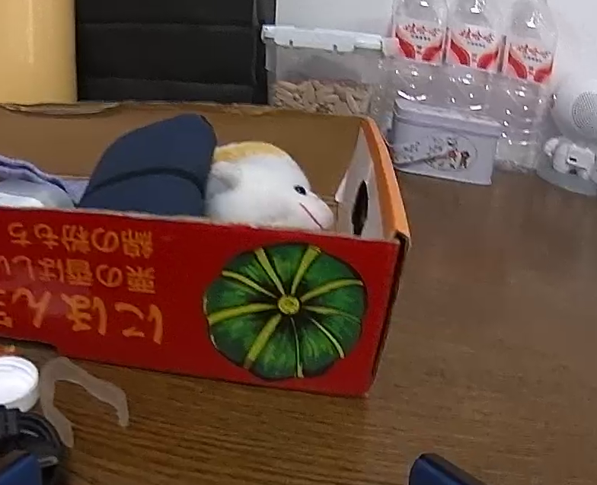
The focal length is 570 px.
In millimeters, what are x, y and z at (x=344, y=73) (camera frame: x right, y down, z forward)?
(46, -160, 521)

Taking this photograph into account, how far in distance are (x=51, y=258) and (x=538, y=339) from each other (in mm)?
241

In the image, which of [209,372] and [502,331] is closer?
[209,372]

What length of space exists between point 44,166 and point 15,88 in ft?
0.332

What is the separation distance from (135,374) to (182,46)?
42.5 cm

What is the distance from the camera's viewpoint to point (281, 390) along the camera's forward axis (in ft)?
0.729

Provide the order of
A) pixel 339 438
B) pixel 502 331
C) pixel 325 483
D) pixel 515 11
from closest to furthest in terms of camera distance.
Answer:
pixel 325 483, pixel 339 438, pixel 502 331, pixel 515 11

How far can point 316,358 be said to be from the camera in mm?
214

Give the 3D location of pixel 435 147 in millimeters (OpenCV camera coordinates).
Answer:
(132, -93, 533)

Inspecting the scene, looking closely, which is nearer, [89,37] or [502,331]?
[502,331]

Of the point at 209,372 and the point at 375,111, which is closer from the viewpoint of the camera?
the point at 209,372

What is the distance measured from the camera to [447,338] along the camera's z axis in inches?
10.75

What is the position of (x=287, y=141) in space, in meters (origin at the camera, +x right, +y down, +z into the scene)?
(-0.007, -0.073, 0.407)

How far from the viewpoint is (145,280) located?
203mm

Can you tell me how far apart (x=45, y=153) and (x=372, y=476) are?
0.362 metres

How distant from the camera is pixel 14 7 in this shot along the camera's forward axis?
1.410 feet

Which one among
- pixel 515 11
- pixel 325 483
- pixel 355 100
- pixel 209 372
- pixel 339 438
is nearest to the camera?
pixel 325 483

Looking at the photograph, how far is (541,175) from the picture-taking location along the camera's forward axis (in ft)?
2.040

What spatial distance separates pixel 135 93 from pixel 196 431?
0.467 m

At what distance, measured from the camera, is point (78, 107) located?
0.403 metres

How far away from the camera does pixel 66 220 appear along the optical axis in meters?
0.194

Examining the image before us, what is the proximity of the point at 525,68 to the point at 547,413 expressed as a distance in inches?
17.75

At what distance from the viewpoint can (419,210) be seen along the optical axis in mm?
447
